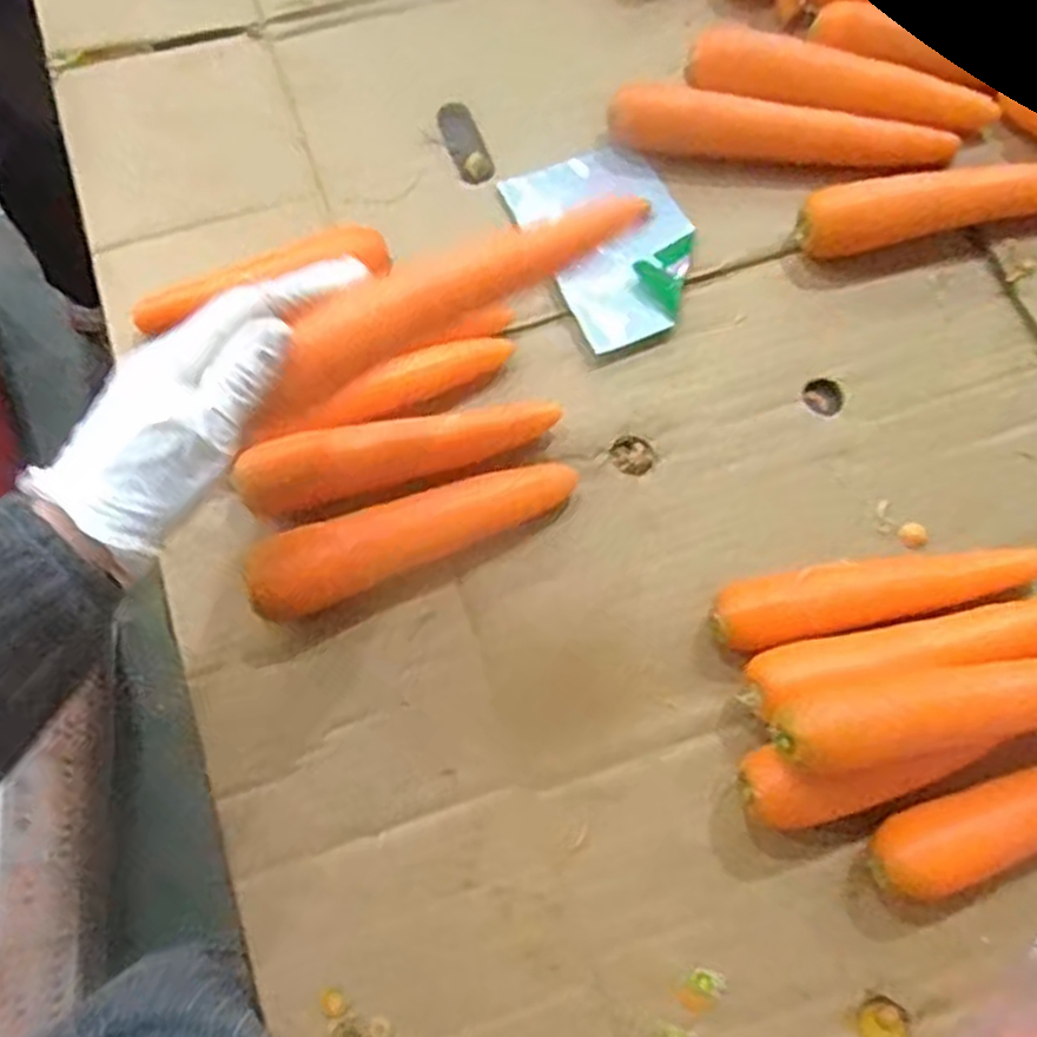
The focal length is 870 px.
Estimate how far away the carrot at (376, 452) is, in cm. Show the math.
Edge pixels: (237, 492), (557, 405)
Actual size ~ 18.2 cm
Size in pixels = sqrt((557 - 237)**2 + (492 - 405)**2) = 332 px
Distance = focal length * actual size / size in pixels = 870 * 18.2 / 332 = 47.7 cm
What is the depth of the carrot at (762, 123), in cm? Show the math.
Edge pixels: (606, 114), (959, 149)
Actual size ~ 22.5 cm
Size in pixels = sqrt((959 - 606)**2 + (149 - 114)**2) = 355 px
Distance = focal length * actual size / size in pixels = 870 * 22.5 / 355 = 55.1 cm
